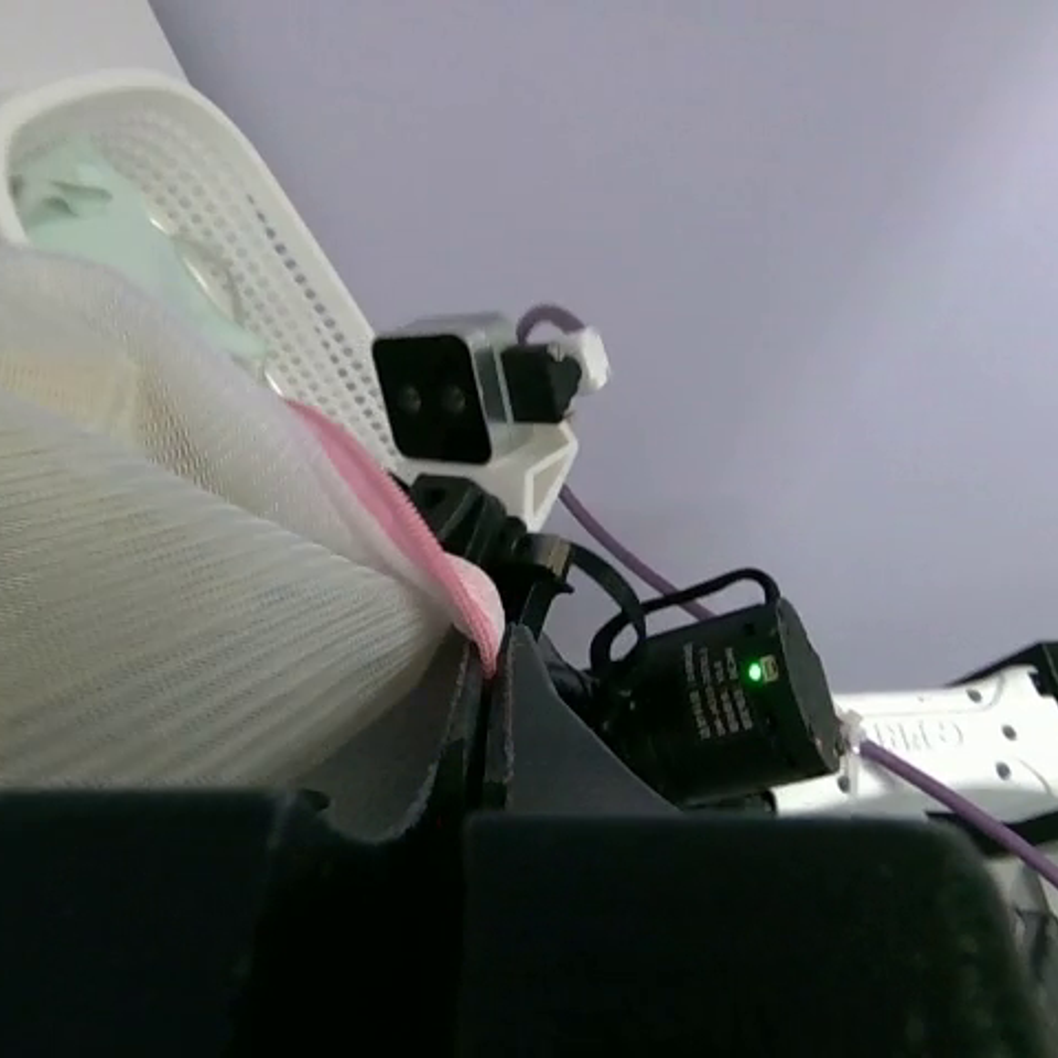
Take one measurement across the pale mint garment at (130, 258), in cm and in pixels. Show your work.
True size ≈ 16.4 cm
Edge pixels: (30, 164), (235, 358)
Size in the image = √((235 − 30)² + (358 − 164)²) = 282 px
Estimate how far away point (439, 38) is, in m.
0.651
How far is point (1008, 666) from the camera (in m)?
0.425
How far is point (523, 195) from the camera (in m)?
0.676
